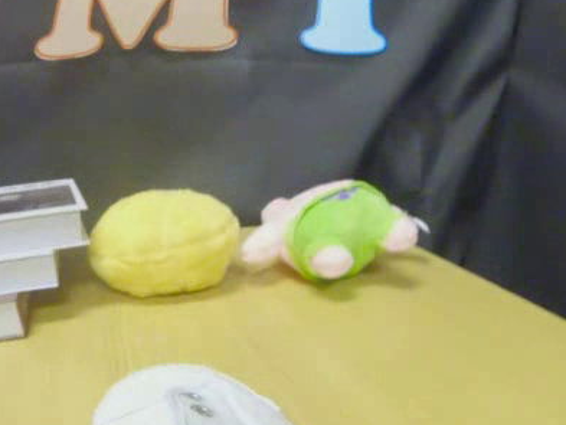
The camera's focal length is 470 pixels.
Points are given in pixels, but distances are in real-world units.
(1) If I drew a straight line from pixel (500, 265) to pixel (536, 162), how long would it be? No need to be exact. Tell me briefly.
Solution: 12 inches
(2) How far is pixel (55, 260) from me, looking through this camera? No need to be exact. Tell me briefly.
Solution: Depth: 17 inches.
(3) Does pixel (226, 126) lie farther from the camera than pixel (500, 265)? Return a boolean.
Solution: false
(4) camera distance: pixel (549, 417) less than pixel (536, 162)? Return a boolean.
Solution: true
